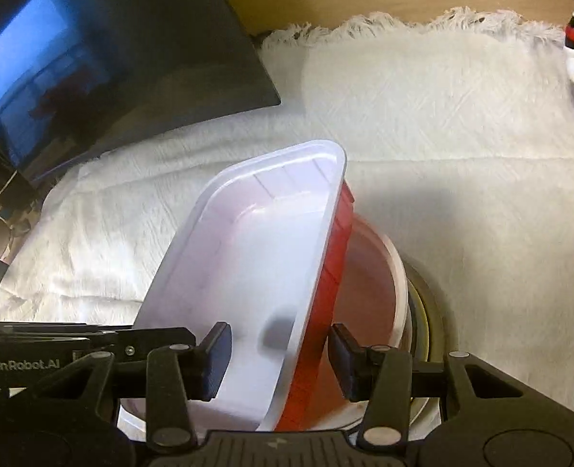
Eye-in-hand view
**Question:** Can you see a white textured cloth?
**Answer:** yes

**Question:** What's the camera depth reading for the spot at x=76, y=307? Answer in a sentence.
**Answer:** From the viewpoint of this photo, the spot at x=76, y=307 is 50.1 cm away.

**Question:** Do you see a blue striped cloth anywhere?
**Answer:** no

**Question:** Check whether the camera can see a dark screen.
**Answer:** yes

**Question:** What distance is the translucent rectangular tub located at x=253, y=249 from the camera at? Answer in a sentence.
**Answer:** The camera sees the translucent rectangular tub located at x=253, y=249 at a depth of 20.0 cm.

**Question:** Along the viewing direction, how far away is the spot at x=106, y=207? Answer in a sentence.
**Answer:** The camera is separated from the spot at x=106, y=207 by 53.4 cm.

